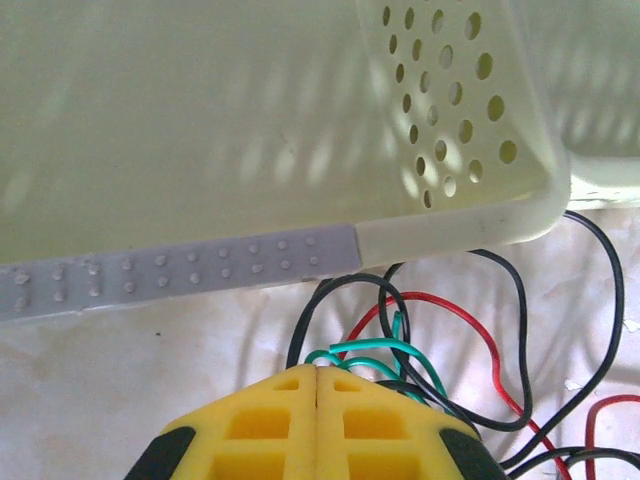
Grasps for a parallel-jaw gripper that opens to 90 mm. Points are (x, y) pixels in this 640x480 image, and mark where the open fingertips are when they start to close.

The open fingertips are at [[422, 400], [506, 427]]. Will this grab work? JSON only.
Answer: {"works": false, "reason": "slips"}

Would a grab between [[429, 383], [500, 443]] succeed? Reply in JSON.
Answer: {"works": false, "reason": "slips"}

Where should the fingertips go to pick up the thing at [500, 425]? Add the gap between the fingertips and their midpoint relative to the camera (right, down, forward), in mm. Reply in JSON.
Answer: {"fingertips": [[452, 465], [487, 369]], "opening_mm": 45, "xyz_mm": [70, 77, 174]}

